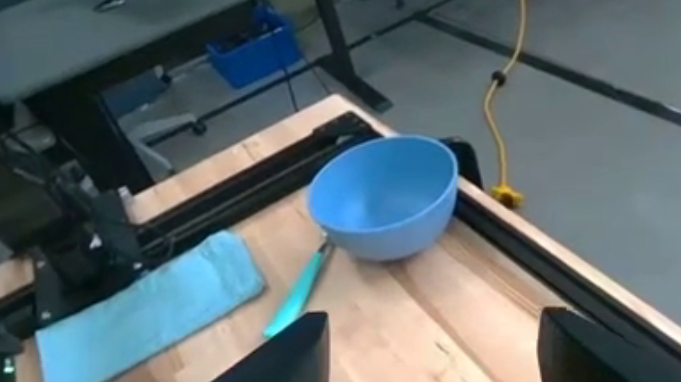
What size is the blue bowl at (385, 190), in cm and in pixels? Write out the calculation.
True size: about 14.7 cm
Opposite edges: (310, 198), (454, 198)
Size in pixels = 454 - 310 = 144 px
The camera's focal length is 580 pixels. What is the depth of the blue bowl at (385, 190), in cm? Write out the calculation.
Distance = focal length * true size / size in pixels = 580 * 14.7 / 144 = 59.2 cm
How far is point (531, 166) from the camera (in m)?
2.038
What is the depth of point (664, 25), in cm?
253.4
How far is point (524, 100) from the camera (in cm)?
237.0
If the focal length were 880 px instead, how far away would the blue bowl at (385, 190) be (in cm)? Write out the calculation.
Distance = focal length * true size / size in pixels = 880 * 14.7 / 144 = 89.8 cm
